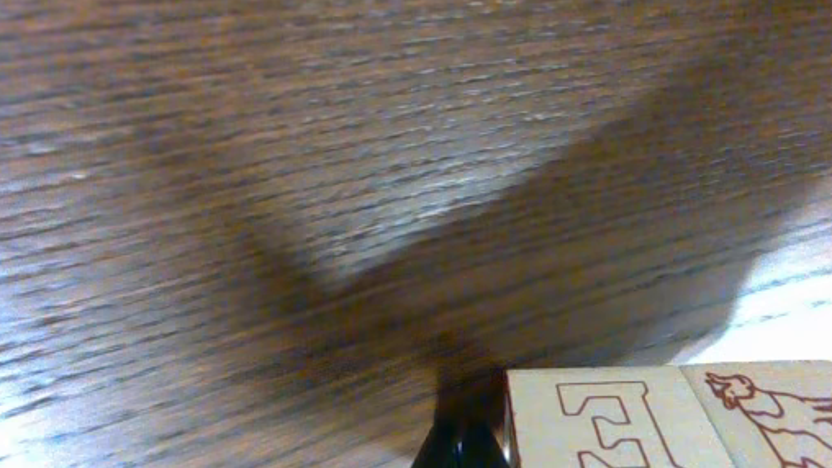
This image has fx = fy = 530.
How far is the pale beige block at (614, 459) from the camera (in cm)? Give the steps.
True size ≈ 3.2 cm
Opposite edges: (512, 462), (728, 457)
Size in the image = √((728 - 512)² + (462 - 457)²) = 216 px
Distance = focal length · true size / size in the image = 530 · 3.2 / 216 = 7.9 cm
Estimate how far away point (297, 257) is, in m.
0.069
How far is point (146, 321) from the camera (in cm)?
6.5
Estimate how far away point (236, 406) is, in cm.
7.6
